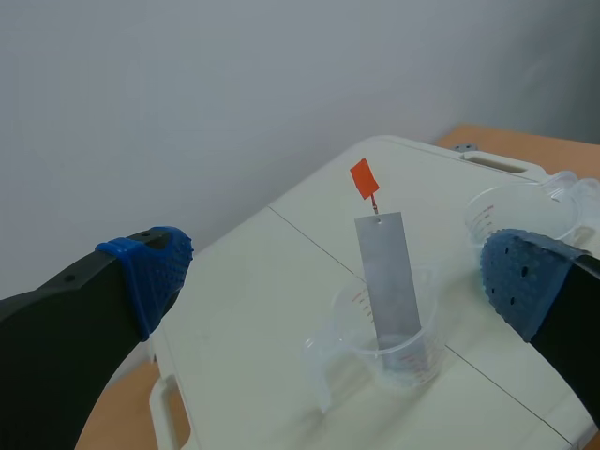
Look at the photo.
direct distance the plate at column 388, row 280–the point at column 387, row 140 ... 47cm.
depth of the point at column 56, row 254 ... 68cm.
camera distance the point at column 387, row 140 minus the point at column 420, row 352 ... 41cm.
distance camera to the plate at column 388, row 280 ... 31cm.
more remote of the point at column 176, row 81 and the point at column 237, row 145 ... The point at column 237, row 145.
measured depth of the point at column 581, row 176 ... 71cm.
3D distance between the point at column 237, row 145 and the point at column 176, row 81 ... 16cm.
